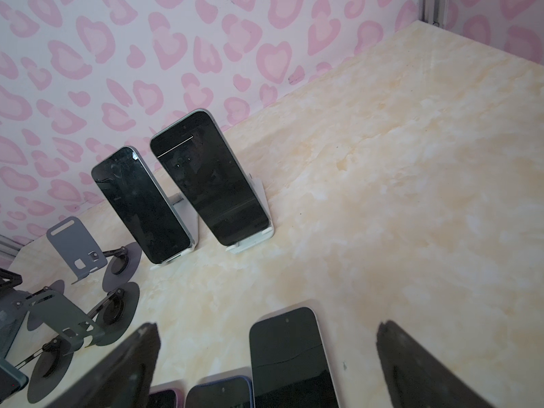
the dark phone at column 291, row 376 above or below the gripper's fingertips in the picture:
Below
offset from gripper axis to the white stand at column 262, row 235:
0.6 cm left, 7.2 cm down
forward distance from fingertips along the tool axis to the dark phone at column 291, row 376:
5.0 cm
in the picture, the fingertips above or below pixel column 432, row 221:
Below
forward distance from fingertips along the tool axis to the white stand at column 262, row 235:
17.8 cm
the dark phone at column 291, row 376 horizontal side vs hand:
Right
